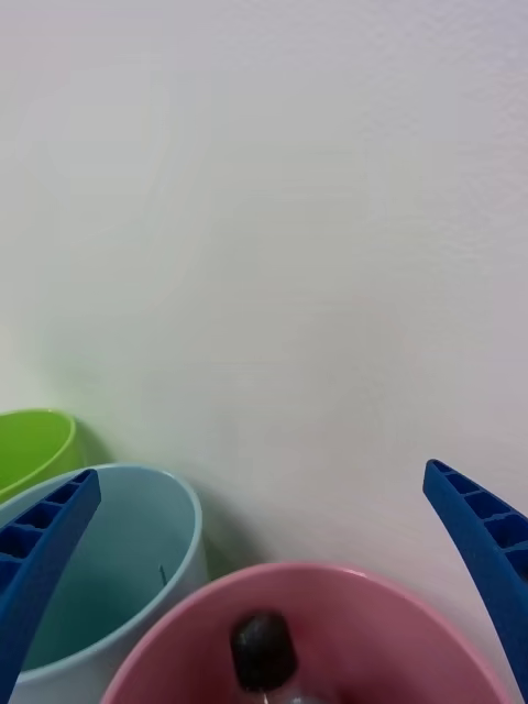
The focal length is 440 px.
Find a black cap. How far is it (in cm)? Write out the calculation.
Pixel: (262, 649)
Edges: (233, 660), (293, 645)
Size in pixels = sqrt((293 - 233)**2 + (660 - 645)**2) = 62 px
Actual size ~ 3.4 cm
Depth = focal length * actual size / size in pixels = 440 * 3.4 / 62 = 24.1 cm
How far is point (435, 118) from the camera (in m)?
0.162
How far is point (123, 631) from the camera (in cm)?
20.7
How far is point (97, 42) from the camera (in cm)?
24.4
